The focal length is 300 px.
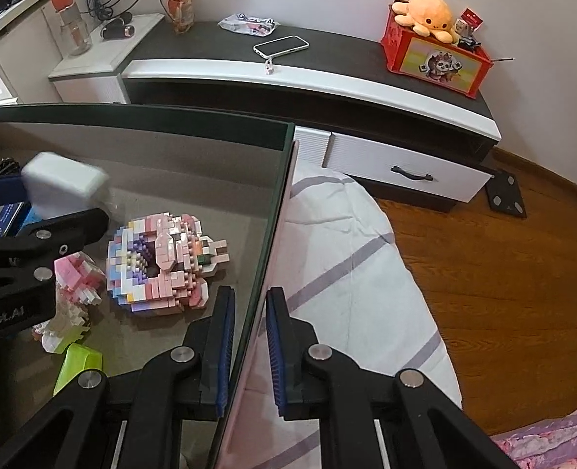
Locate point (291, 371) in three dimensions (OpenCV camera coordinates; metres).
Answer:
(0.002, 0.036, 0.075)

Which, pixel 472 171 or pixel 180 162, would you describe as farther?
pixel 472 171

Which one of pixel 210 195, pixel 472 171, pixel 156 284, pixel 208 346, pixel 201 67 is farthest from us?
pixel 472 171

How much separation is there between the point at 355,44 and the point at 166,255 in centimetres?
99.2

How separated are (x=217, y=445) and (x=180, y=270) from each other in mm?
81

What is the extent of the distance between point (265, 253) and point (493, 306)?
3.750 ft

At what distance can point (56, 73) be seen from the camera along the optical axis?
66.1 centimetres

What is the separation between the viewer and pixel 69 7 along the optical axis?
0.531m

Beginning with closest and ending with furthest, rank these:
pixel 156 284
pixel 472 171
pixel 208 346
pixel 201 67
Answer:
pixel 208 346
pixel 156 284
pixel 201 67
pixel 472 171

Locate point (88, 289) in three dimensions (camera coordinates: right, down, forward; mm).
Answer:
(-96, 28, 122)

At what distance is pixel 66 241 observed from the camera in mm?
103

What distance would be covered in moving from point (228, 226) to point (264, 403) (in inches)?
3.86

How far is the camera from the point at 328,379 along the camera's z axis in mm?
72

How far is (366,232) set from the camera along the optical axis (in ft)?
0.591

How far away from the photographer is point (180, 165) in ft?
0.550

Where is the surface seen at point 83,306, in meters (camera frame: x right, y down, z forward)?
(-0.104, 0.039, 0.127)

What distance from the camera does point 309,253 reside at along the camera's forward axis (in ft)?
0.549

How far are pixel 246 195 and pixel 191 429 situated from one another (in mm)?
133

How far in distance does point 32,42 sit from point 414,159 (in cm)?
125.7

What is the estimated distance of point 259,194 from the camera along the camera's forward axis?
17.5 centimetres

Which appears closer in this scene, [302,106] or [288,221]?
[288,221]

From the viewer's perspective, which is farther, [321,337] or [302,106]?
[302,106]

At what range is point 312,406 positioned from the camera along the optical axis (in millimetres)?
68
